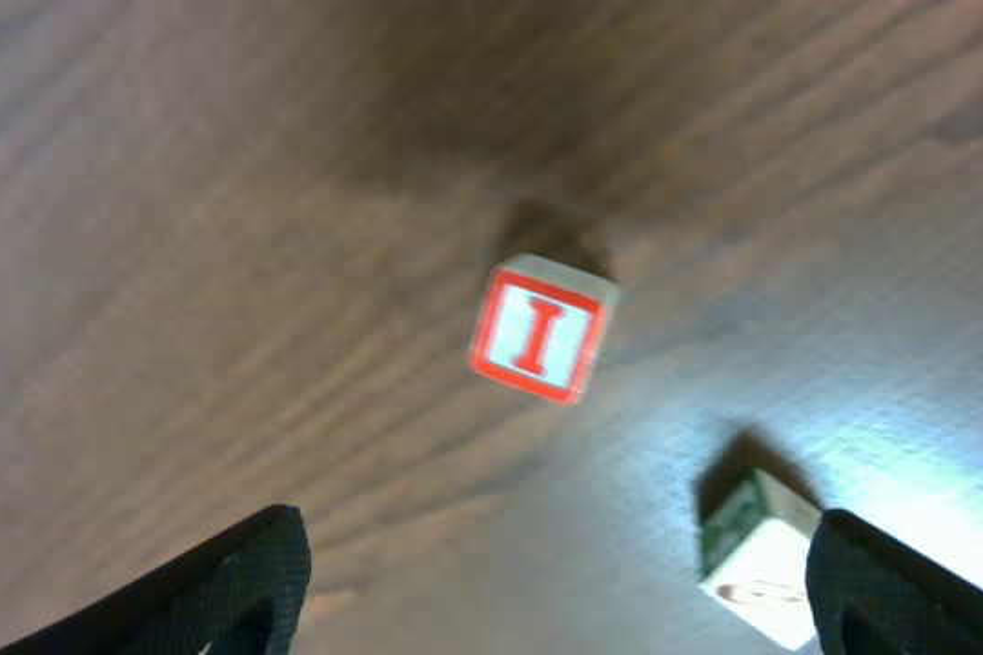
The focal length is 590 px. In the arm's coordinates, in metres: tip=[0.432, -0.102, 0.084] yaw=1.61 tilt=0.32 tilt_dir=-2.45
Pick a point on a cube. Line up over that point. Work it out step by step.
Cube: pixel (545, 312)
Where the gripper would land: (607, 377)
Error right in the picture ≈ -0.013 m
Error up in the picture ≈ 0.026 m
Picture right, in the arm's axes = (cos(yaw), sin(yaw)) = (cos(1.61), sin(1.61)) = (-0.039, 0.999)
Picture up, in the arm's axes = (-sin(yaw), cos(yaw)) = (-0.999, -0.039)
Move = error right · picture right + error up · picture up = -0.013 · (-0.039, 0.999) + 0.026 · (-0.999, -0.039) = (-0.025, -0.014) m
New position = tip + move = (0.432, -0.102) + (-0.025, -0.014) = (0.407, -0.116) m
Distance to move = √((-0.025)² + (-0.014)²) = 0.029 m
Lined up before the move (within 0.02 m)? 0.029 ≥ 0.02, so no
